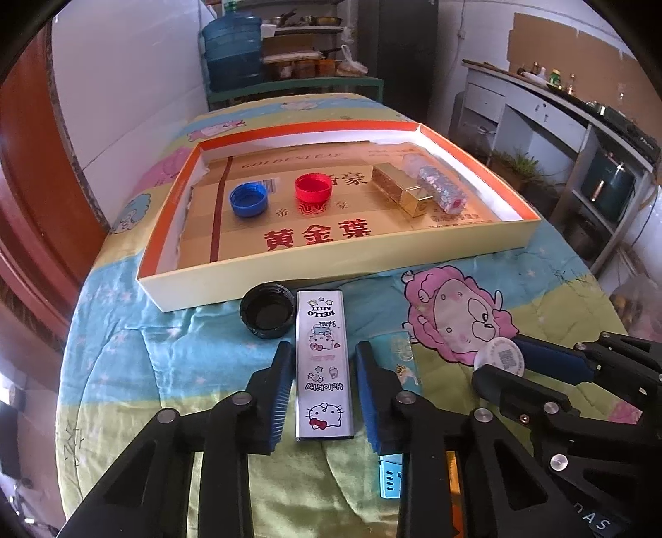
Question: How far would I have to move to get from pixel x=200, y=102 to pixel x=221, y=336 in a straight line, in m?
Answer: 0.955 metres

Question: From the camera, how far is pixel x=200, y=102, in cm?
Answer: 66.5 centimetres

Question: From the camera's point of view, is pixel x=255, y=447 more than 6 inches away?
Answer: No

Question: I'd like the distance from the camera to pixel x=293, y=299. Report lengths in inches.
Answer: 5.3 inches

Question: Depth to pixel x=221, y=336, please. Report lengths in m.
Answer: 0.128 metres

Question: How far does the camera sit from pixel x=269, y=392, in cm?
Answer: 8.2 centimetres

